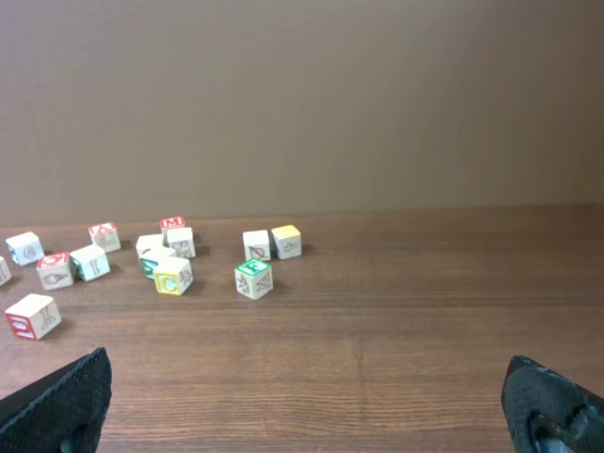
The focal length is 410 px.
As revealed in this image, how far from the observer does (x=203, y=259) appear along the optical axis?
522 millimetres

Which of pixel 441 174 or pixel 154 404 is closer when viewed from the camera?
pixel 154 404

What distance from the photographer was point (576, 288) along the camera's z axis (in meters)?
0.440

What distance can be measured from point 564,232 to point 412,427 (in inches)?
16.30

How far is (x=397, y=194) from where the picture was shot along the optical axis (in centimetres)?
63.2

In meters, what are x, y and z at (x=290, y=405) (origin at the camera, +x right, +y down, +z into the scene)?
(-0.009, 0.139, 0.315)

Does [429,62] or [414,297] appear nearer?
[414,297]

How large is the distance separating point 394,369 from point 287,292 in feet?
0.494

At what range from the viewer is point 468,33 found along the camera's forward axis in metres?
0.534

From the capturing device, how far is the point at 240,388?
33.2cm

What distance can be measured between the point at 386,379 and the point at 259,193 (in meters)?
0.366

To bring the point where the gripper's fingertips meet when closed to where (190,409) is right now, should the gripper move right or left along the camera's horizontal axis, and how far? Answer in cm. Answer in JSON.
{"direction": "left", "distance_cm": 8.7}

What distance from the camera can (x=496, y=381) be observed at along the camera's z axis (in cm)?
32.8

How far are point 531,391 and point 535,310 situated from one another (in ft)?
1.247

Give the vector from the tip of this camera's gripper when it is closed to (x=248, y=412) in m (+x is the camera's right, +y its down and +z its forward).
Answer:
(-0.041, 0.107, 0.215)

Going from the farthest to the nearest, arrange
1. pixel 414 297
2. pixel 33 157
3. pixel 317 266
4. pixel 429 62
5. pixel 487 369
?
pixel 33 157 → pixel 429 62 → pixel 317 266 → pixel 414 297 → pixel 487 369

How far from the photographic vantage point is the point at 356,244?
1.786 feet

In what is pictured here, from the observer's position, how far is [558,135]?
1.955 ft

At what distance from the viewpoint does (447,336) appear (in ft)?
1.240

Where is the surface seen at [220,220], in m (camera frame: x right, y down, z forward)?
(-0.124, -0.009, 0.630)

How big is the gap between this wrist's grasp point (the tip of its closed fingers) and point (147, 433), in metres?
0.258

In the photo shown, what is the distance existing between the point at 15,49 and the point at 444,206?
2.107 ft

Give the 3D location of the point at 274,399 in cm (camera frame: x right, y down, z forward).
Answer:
(-2.1, 13.6, 32.0)

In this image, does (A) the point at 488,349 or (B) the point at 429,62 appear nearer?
(A) the point at 488,349

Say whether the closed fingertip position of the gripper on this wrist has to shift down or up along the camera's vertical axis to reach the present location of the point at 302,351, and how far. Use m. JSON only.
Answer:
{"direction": "down", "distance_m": 0.078}

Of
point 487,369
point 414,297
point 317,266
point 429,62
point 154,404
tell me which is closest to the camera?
point 154,404
